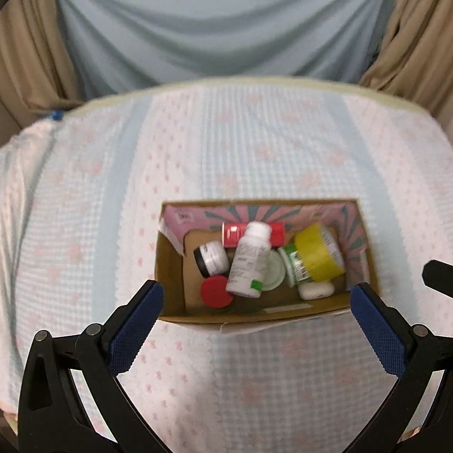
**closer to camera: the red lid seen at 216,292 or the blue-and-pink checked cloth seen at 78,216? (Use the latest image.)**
The red lid, by the look of it.

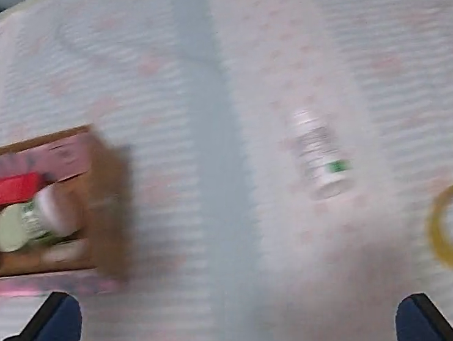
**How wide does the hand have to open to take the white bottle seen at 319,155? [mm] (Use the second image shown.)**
About 46 millimetres across.

